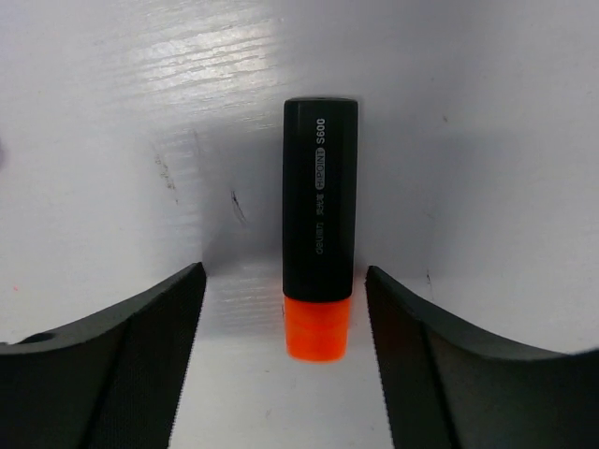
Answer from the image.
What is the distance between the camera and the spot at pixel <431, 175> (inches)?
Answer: 5.2 in
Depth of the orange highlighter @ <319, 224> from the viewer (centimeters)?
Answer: 12.6 cm
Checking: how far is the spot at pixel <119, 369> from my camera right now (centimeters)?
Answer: 8.0 cm
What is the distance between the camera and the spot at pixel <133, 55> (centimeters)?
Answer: 11.6 cm
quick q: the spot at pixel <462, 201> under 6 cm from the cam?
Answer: no
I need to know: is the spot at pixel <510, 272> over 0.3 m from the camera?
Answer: no
